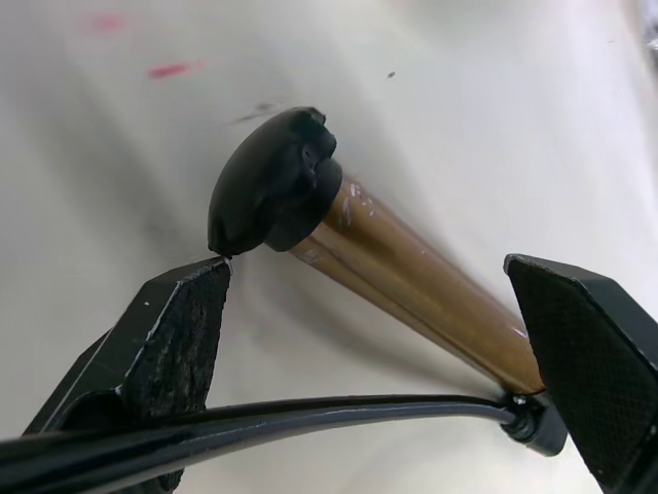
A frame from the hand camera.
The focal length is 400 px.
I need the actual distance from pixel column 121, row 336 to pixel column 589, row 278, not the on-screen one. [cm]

8 centimeters

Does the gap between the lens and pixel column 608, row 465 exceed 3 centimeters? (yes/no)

Yes

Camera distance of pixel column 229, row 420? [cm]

7 centimeters

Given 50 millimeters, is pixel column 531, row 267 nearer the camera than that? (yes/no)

No

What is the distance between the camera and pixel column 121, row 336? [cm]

6 centimeters

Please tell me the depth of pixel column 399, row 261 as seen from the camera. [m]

0.14 meters

